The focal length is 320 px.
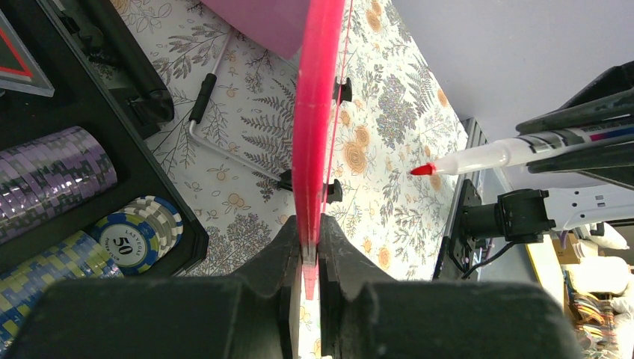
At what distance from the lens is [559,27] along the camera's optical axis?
60.7 centimetres

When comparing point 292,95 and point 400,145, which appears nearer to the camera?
point 292,95

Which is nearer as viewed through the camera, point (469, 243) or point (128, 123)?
point (128, 123)

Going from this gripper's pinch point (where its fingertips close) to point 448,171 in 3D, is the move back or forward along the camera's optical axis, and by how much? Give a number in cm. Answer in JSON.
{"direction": "back", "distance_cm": 4.1}

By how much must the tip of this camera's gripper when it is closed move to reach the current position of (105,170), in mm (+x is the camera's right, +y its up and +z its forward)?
(-116, 25, 28)

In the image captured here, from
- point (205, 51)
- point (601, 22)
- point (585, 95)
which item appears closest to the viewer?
point (585, 95)

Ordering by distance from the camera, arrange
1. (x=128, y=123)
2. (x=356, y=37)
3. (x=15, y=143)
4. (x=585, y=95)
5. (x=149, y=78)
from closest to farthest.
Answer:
(x=585, y=95) < (x=15, y=143) < (x=128, y=123) < (x=149, y=78) < (x=356, y=37)

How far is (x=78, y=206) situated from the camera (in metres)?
0.177

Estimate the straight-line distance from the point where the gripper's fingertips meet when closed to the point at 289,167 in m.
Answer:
0.211

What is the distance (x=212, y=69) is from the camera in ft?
1.023

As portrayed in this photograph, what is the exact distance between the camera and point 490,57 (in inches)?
27.24

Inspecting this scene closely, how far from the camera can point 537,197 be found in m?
0.505

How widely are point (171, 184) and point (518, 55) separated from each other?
29.13 inches

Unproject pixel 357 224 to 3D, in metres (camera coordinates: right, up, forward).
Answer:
(0.050, -0.052, 0.412)

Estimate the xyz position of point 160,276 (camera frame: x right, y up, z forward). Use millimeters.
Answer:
(-98, -58, 197)

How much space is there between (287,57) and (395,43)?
30.9 centimetres

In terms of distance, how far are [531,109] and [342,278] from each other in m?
0.841

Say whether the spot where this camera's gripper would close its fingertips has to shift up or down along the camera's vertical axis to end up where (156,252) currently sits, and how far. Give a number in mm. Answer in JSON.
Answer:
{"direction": "down", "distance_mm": 23}

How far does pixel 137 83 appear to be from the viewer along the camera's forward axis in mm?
242

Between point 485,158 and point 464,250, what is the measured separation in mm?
531

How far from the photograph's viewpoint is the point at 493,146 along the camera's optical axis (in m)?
0.110

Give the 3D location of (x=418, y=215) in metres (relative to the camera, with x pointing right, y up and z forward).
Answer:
(0.160, -0.053, 0.516)

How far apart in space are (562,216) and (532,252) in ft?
1.392

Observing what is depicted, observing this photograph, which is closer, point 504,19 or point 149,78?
point 149,78

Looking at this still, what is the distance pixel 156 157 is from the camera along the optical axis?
261mm

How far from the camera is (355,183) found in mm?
427

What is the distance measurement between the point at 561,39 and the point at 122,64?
0.753 m
